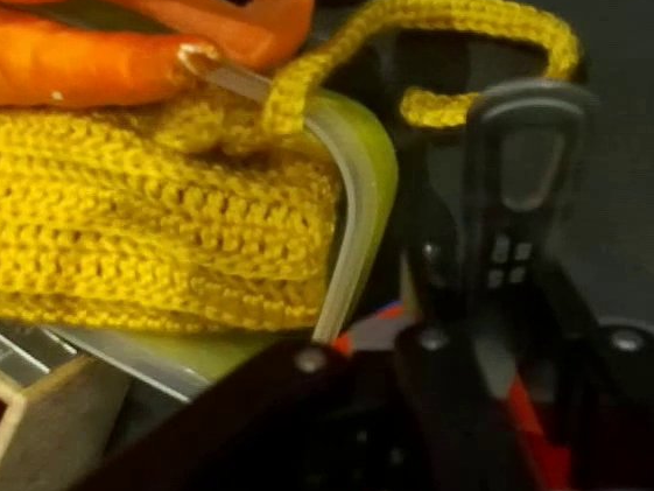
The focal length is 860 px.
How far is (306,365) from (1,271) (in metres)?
0.20

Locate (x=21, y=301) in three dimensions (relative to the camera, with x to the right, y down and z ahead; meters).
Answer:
(-0.107, 0.019, 0.301)

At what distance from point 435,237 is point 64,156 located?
13.8 centimetres

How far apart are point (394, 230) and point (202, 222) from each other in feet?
0.28

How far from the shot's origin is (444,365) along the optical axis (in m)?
0.12

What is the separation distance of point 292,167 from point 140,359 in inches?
3.50

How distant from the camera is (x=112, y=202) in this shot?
0.29 meters

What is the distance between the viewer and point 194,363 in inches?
12.32

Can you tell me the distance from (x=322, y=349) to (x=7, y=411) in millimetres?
220

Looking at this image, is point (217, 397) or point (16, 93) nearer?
point (217, 397)

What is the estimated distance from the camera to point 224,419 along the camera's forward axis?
0.11 metres

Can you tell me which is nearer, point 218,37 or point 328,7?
point 218,37

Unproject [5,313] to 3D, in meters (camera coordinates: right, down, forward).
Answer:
(-0.114, 0.024, 0.304)

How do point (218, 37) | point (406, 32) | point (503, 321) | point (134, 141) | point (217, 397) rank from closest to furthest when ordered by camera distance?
point (217, 397), point (503, 321), point (218, 37), point (134, 141), point (406, 32)

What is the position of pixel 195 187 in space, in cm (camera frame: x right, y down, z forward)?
(-4.3, -1.9, 27.7)

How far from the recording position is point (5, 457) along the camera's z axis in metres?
0.31

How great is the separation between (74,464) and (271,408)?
297mm

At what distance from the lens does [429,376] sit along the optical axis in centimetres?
11.8

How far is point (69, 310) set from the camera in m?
0.30

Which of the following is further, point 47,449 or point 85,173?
point 47,449

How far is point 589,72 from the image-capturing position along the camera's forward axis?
0.943 feet

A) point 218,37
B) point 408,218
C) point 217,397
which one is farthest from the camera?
point 408,218

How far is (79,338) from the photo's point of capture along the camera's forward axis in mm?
312
